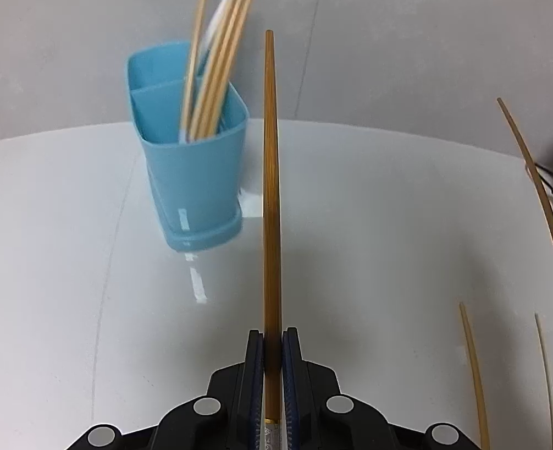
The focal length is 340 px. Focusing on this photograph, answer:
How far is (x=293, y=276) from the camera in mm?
313

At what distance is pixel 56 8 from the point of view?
257 mm

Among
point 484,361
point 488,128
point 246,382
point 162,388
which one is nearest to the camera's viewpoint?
point 246,382

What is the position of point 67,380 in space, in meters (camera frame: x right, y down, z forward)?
(-0.182, 0.130, 0.228)

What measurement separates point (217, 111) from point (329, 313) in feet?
0.66

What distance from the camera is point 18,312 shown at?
9.98 inches

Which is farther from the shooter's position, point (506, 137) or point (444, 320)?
point (506, 137)

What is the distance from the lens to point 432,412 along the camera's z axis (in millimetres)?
249

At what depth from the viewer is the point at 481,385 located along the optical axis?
265 millimetres

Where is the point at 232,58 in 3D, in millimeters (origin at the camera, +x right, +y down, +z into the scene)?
(-35, -139, 255)

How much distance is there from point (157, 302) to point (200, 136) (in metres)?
0.15

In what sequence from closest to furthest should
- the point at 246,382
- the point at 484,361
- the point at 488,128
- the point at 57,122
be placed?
the point at 246,382 → the point at 484,361 → the point at 57,122 → the point at 488,128

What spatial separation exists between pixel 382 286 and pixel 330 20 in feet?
0.95

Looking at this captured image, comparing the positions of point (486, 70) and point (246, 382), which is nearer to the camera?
point (246, 382)

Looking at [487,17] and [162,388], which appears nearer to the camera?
[162,388]

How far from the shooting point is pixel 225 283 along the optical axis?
0.30 meters

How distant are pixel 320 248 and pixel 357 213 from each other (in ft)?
0.22

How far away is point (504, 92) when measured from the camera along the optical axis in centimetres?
38.5

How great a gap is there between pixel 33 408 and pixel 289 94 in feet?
1.45

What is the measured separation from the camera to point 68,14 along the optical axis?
267 mm

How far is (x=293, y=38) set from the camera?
0.34 m

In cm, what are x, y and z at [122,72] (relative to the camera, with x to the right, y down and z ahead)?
(-18.2, -18.9, 34.9)

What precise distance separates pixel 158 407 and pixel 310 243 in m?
0.21
